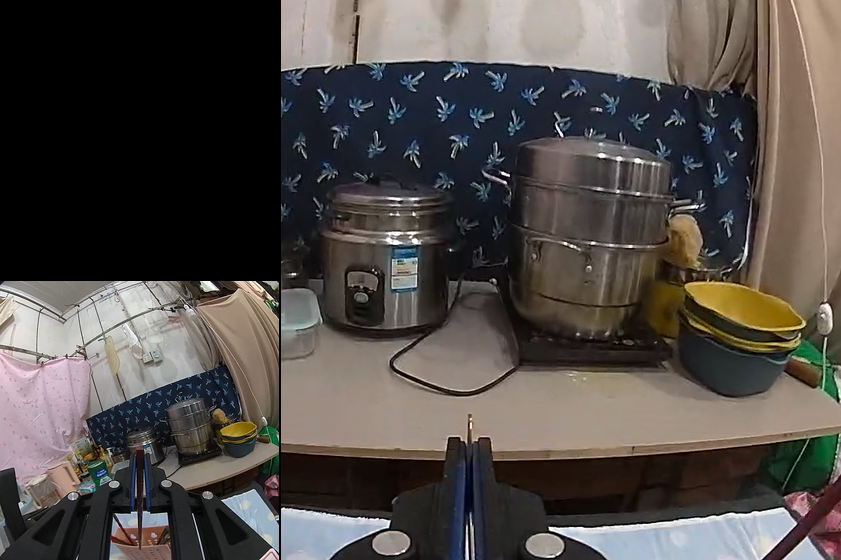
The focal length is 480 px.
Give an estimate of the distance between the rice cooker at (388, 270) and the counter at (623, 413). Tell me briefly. 444 millimetres
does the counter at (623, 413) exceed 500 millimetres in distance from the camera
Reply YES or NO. YES.
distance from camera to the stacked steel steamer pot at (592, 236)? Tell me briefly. 737 millimetres, roughly.
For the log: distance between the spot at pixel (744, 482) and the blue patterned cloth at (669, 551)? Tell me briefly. Straight line: 500 millimetres.
